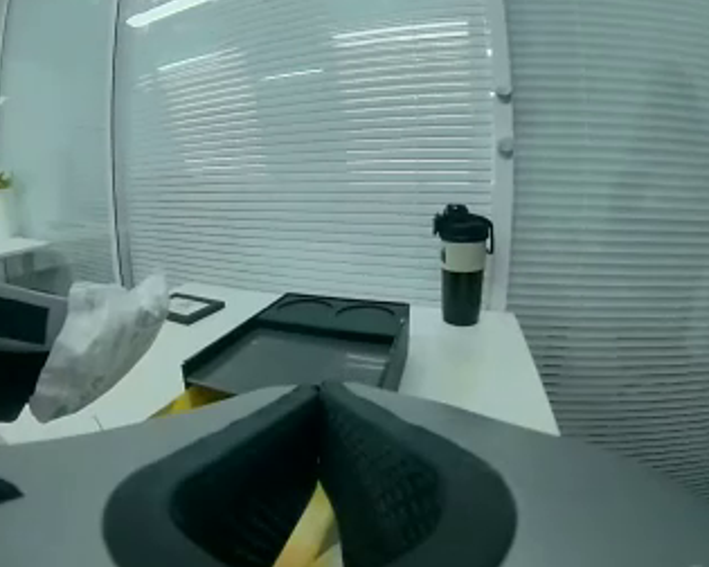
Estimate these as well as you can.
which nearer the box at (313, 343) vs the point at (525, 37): box at (313, 343)
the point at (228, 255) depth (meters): 0.806
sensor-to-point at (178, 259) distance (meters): 0.860
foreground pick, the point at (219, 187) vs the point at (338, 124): point at (338, 124)
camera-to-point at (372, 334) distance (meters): 0.415
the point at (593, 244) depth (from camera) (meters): 0.585
